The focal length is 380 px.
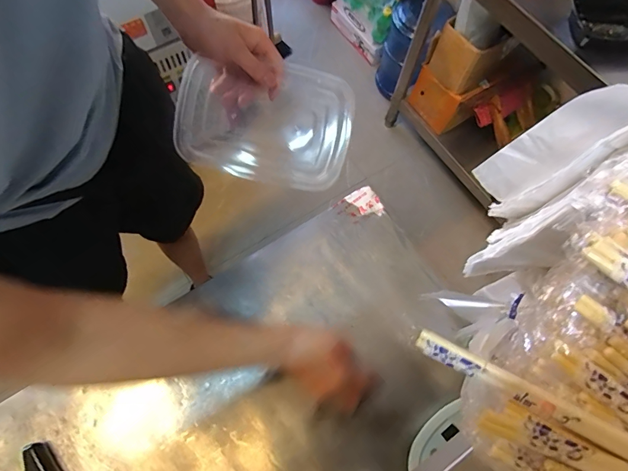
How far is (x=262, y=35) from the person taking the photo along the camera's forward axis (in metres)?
0.444

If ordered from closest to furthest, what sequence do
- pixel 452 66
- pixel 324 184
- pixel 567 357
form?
pixel 567 357
pixel 324 184
pixel 452 66

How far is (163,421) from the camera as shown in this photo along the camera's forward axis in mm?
514

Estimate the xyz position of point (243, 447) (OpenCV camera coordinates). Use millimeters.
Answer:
(-92, 276, 500)

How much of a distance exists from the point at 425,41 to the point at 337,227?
0.905m

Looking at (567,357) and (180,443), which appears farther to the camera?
(180,443)

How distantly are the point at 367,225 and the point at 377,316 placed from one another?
14.8 centimetres

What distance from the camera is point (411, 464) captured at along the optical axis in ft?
1.590

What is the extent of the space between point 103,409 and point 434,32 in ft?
4.093

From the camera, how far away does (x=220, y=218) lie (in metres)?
1.371

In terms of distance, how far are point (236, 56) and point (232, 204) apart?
38.02 inches

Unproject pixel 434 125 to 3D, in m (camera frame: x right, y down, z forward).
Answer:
(0.430, -0.394, 1.366)

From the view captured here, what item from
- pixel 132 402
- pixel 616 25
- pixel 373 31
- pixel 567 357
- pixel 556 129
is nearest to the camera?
pixel 567 357

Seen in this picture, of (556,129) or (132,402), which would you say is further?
(132,402)

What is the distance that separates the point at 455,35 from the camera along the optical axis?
109.3 centimetres

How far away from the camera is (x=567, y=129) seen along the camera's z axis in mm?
297

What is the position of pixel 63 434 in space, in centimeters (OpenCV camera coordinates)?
(-33.2, 26.3, 50.6)

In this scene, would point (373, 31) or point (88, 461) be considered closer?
point (88, 461)

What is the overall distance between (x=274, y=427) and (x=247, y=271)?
23.0cm

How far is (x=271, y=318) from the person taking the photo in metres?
0.561

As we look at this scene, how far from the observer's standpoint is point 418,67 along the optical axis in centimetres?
129.7

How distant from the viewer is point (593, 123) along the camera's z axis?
27.4cm

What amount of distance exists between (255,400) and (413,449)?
217mm
